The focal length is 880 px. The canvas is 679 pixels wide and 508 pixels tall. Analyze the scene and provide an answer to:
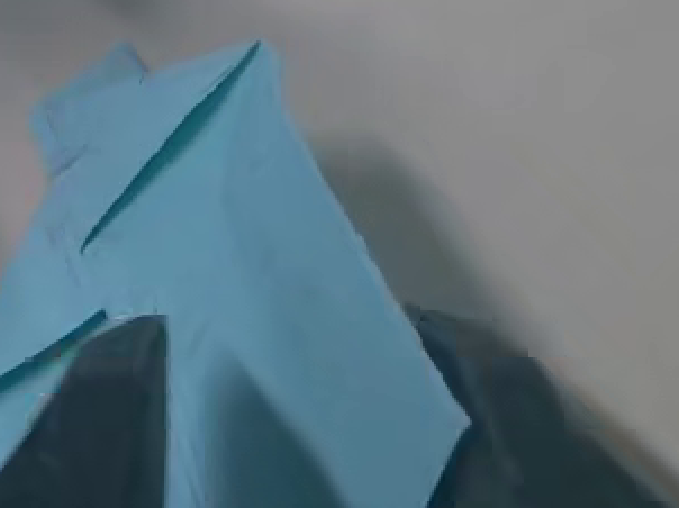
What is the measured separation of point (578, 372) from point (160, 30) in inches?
4.61

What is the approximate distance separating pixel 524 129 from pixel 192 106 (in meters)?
0.047

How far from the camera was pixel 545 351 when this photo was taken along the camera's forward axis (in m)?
0.106

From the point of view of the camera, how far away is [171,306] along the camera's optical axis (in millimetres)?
115

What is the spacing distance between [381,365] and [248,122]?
46 millimetres

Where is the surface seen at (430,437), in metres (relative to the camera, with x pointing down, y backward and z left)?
(0.016, -0.078, -0.008)

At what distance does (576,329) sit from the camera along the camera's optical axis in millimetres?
106

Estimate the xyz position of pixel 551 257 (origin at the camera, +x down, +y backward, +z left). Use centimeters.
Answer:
(0.0, -11.2, -2.5)

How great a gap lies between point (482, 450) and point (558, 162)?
5.8 centimetres

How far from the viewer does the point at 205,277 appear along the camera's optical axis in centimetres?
11.2

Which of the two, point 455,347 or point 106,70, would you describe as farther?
point 106,70

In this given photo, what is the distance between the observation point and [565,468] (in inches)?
2.71

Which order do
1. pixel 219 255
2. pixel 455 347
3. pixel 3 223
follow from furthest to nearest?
pixel 3 223 > pixel 219 255 > pixel 455 347

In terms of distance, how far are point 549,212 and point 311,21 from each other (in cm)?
6.4

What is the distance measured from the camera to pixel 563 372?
0.104 metres

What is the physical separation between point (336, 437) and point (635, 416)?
0.034 meters

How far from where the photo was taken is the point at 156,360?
7.8cm

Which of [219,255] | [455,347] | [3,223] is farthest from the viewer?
[3,223]

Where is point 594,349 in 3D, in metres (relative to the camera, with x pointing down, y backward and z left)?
(0.011, -0.104, -0.028)

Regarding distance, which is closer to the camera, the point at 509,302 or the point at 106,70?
the point at 509,302

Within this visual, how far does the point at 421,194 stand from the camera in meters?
0.126

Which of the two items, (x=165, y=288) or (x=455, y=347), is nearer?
(x=455, y=347)

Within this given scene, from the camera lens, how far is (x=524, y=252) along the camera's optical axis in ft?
0.374
